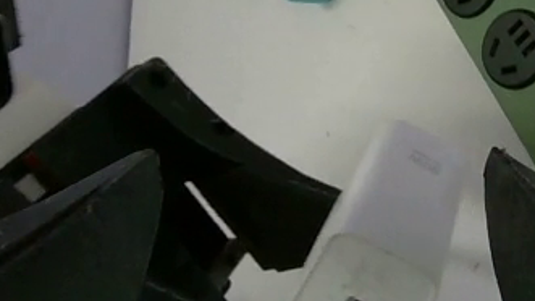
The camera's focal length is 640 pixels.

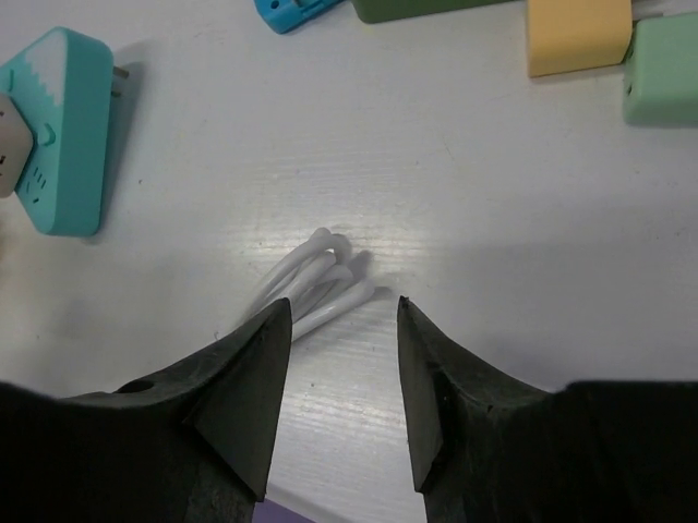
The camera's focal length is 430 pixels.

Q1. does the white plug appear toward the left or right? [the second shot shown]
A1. Left

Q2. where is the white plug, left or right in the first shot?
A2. Right

